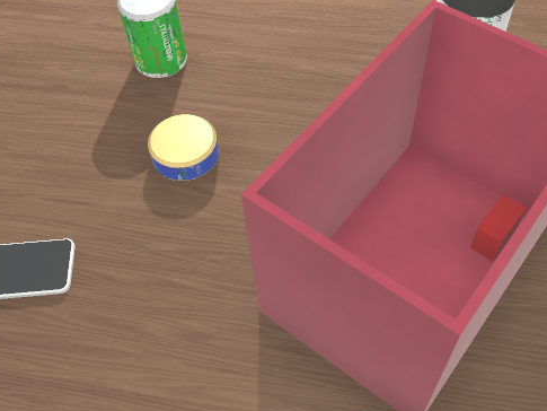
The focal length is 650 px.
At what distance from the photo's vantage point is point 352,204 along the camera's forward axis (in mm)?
755

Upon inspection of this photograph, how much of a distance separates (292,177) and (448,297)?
25.0 cm

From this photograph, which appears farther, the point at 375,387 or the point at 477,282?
the point at 477,282

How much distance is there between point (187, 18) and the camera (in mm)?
982

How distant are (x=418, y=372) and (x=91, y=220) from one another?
43.4 centimetres

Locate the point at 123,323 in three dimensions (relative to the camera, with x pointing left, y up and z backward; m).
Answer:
(0.161, -0.127, -0.708)

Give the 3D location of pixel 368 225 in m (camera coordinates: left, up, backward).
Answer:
(-0.111, -0.023, -0.758)

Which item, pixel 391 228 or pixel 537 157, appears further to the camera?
pixel 391 228

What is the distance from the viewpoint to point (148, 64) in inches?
35.04

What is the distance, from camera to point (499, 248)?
701mm

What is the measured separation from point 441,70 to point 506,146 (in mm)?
112

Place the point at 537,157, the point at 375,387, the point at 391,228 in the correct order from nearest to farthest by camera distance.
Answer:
the point at 375,387 → the point at 537,157 → the point at 391,228

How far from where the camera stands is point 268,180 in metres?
0.533

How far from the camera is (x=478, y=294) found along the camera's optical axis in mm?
466

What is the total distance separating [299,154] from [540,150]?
29.1 cm

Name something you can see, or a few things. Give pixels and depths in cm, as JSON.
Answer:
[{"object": "block", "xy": [497, 227], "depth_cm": 69.7}, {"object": "can", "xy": [183, 147], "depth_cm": 79.6}, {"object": "phone", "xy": [8, 271], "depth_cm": 74.1}]

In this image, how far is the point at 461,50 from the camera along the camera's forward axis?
2.161 ft

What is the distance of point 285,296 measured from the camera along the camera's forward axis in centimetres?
62.1
